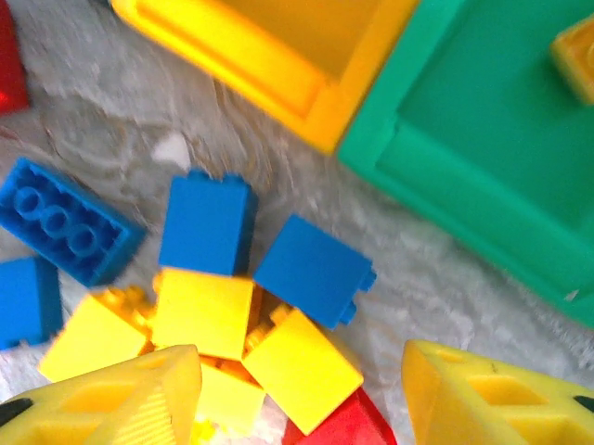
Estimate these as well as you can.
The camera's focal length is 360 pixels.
**Would you mind estimating how wide the yellow lego near [310, 375] is? Measure in centimeters.**
4.3 cm

**Distance of the red lego near [357, 424] from the lens? Measure in centimeters.**
14.1 cm

